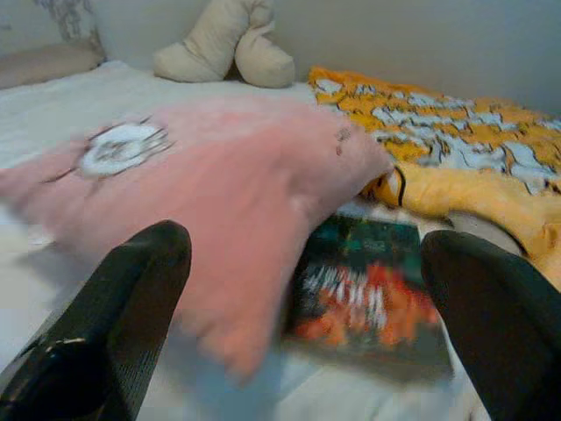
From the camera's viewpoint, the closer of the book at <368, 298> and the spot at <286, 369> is the spot at <286, 369>.
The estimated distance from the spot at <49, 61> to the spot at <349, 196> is 103.1 centimetres.
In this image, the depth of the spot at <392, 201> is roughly 46.3 centimetres.
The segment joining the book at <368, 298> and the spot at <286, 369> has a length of 9.6 centimetres.
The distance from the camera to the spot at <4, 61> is 86.7 centimetres.
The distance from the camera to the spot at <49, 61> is 99.0 centimetres.
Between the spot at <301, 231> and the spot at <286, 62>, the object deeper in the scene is the spot at <286, 62>.
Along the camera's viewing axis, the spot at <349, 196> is 37.6 centimetres out.
